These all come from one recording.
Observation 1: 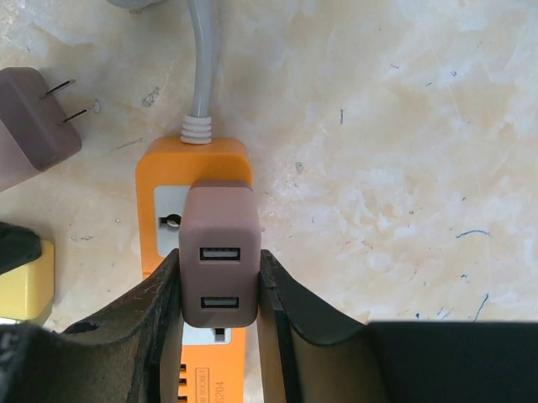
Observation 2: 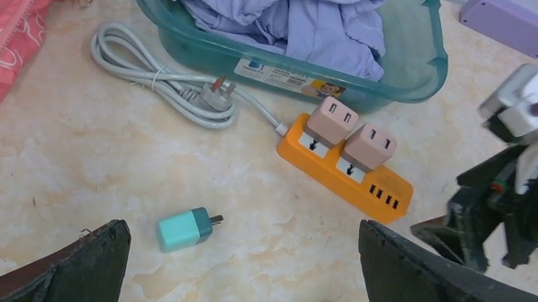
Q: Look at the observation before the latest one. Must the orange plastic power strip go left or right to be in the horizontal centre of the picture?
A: Right
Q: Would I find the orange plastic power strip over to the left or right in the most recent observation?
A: Right
